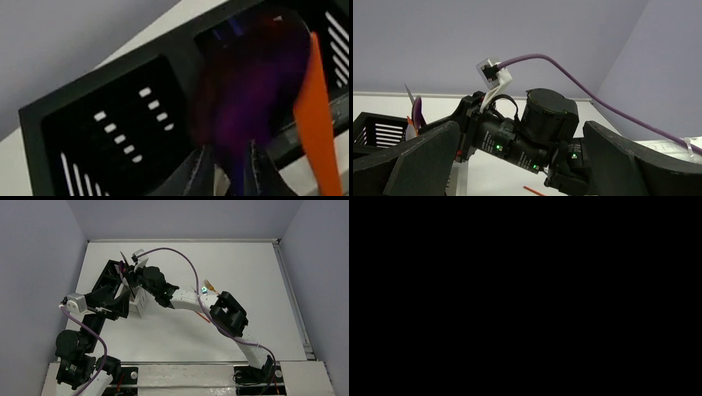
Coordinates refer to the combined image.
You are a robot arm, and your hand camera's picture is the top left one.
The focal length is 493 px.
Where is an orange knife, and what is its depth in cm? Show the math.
Pixel: (316, 125)
Edges: (300, 138), (333, 132)
Apparent size = √((333 - 300)² + (138 - 132)²) = 34 px
Real size ≈ 1.3 cm
Depth = focal length · real size / apparent size = 493 · 1.3 / 34 = 18.8 cm
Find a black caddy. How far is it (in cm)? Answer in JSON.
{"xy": [119, 125], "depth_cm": 28.3}
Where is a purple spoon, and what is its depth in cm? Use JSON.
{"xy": [250, 89], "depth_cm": 16.4}
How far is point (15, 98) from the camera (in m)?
0.46
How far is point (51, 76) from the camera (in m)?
0.47
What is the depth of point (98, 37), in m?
0.48
